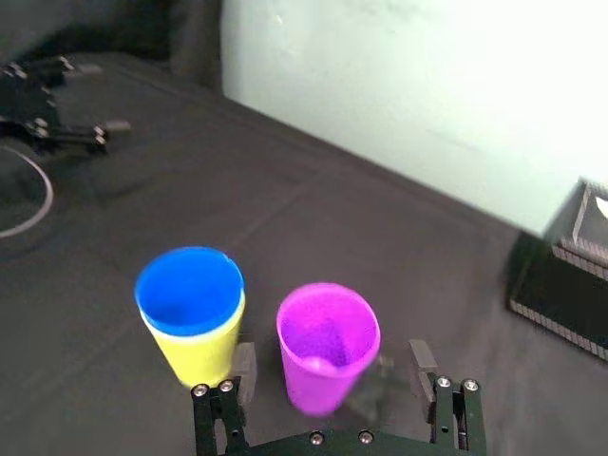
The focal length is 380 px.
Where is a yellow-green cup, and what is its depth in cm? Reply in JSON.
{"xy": [191, 290], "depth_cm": 26.4}
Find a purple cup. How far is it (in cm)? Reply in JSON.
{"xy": [328, 330], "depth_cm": 27.8}
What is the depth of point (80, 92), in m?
0.613
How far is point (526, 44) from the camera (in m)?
0.592
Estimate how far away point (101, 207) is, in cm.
41.2
